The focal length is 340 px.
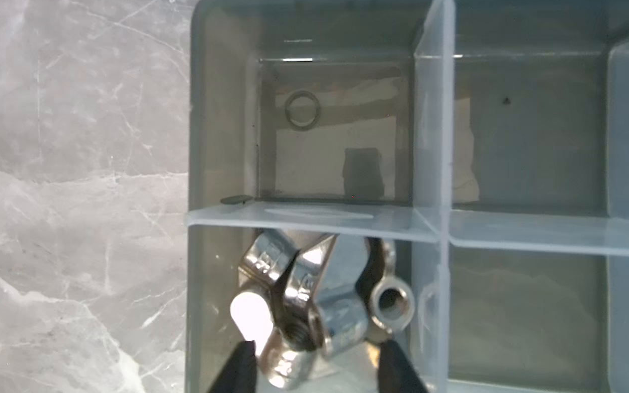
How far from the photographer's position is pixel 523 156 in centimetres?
13.4

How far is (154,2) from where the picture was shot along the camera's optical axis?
0.154m

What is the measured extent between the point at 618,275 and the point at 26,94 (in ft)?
0.887

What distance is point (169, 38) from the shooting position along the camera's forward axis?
154 millimetres

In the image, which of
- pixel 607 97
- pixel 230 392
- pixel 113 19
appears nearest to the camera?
pixel 230 392

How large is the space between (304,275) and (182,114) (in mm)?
89

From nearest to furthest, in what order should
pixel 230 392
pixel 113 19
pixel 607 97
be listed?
1. pixel 230 392
2. pixel 607 97
3. pixel 113 19

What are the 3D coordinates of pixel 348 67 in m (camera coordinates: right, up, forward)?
(0.015, 0.052, 0.141)

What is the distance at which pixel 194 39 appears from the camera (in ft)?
0.340

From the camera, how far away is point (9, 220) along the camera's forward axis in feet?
0.569

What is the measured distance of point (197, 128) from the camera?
0.343 ft

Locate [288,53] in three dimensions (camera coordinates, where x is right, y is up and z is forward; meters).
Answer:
(-0.011, 0.058, 0.142)

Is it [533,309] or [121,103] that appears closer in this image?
[533,309]

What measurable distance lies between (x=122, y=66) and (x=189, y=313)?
11.7cm

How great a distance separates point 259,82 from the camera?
147mm

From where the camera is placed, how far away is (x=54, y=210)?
16.9cm

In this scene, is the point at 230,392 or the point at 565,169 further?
the point at 565,169

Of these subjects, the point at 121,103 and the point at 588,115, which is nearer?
the point at 588,115

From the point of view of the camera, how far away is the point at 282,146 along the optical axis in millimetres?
148

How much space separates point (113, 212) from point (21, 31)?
3.91 inches

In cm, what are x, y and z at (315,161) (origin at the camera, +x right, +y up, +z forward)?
(0.0, 1.5, 14.7)

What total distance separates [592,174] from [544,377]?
77 millimetres
